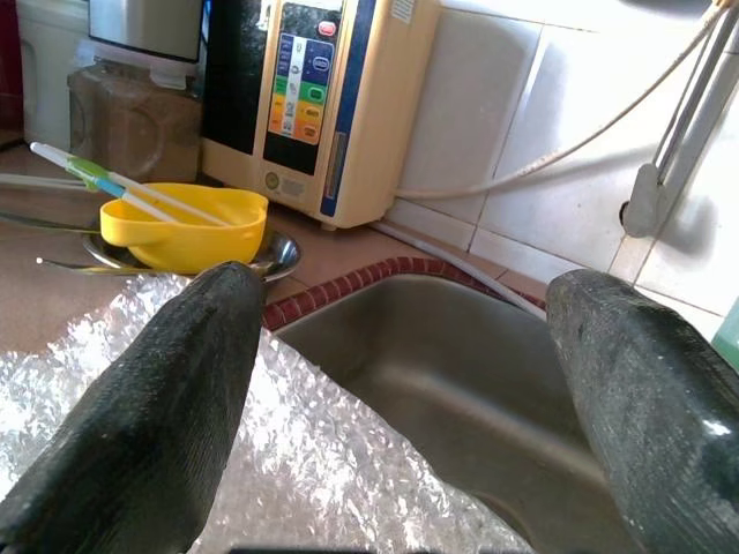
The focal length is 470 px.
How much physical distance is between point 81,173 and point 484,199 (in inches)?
17.24

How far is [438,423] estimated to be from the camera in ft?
1.71

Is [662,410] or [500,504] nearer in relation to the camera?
[662,410]

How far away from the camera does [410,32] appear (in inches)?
18.78

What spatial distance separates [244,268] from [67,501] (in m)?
0.05

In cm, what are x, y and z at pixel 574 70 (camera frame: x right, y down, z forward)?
(22.7, -22.1, 51.1)

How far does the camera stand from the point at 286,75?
48.9 cm

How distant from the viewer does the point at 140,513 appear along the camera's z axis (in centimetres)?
5.5

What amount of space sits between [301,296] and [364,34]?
0.26m

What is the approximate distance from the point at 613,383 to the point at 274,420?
0.15m

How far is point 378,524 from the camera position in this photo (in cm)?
16.5

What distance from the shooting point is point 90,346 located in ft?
0.72

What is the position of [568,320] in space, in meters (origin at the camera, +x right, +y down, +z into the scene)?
(0.040, 0.010, 0.093)

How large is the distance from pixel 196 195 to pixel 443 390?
350 millimetres

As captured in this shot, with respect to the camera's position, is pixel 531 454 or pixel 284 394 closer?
pixel 284 394

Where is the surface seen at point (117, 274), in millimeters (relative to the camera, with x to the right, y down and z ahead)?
(-174, 4, 312)

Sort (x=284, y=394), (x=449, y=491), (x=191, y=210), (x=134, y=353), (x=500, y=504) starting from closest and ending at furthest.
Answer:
1. (x=134, y=353)
2. (x=449, y=491)
3. (x=284, y=394)
4. (x=191, y=210)
5. (x=500, y=504)

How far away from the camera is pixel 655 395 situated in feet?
0.22

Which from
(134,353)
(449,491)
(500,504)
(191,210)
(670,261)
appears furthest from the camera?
(670,261)

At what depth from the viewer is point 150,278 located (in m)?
0.26

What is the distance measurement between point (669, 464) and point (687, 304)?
1.747ft

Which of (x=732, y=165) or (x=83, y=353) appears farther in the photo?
(x=732, y=165)

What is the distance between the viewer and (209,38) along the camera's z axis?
0.53 metres
